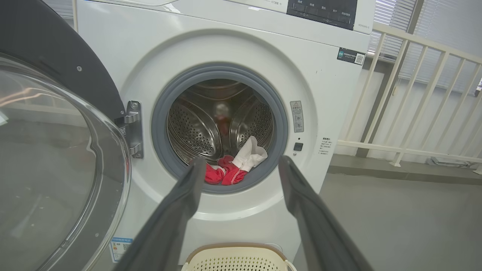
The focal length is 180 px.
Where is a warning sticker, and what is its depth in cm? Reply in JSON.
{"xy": [296, 109], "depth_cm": 45.1}
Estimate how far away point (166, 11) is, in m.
0.337
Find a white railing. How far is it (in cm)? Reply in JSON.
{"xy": [435, 45], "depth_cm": 113.5}
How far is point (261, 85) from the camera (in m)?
0.421
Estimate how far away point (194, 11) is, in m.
0.342
